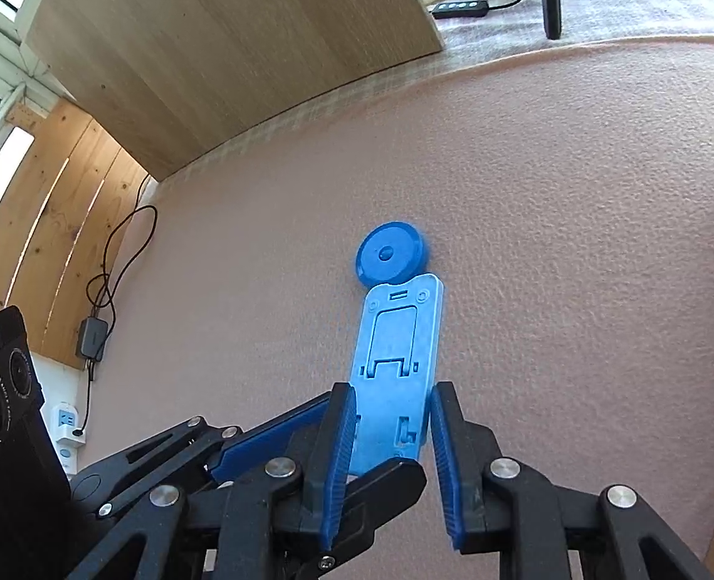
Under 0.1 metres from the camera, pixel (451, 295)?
No

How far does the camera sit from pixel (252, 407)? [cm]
29.0 centimetres

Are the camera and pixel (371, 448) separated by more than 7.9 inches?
No

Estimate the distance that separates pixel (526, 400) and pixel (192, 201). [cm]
49.0 centimetres

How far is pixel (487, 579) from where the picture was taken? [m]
0.152 metres

